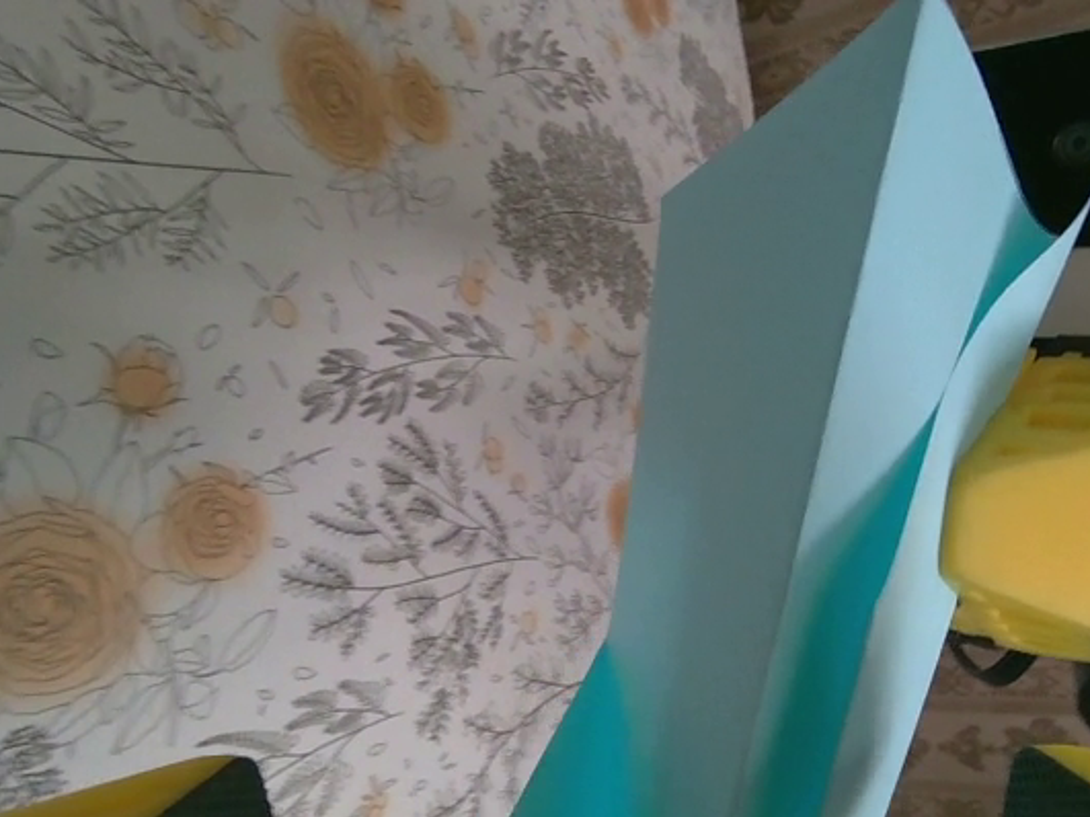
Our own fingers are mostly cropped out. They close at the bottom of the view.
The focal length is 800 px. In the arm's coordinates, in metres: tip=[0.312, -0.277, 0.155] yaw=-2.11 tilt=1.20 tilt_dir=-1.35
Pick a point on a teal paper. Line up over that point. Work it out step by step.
Teal paper: at (861, 271)
Going straight down, the gripper lands at: (26, 755)
Offset right in the picture ≈ -0.010 m (measured parallel to the ground, though from here the point appears right of the landing spot)
Offset up in the picture ≈ 0.052 m
Picture right, in the arm's axes = (cos(yaw), sin(yaw)) = (cos(-2.11), sin(-2.11)) = (-0.513, -0.858)
Picture up, in the arm's axes = (-sin(yaw), cos(yaw)) = (0.858, -0.513)
Move = offset right · picture right + offset up · picture up = -0.010 · (-0.513, -0.858) + 0.052 · (0.858, -0.513) = (0.050, -0.018) m
Goal = tip + move = (0.312, -0.277) + (0.050, -0.018) = (0.362, -0.295) m
Length of the move = √(0.050² + (-0.018)²) = 0.053 m
Lined up to begin with (within 0.02 m)? 0.053 ≥ 0.02, so no
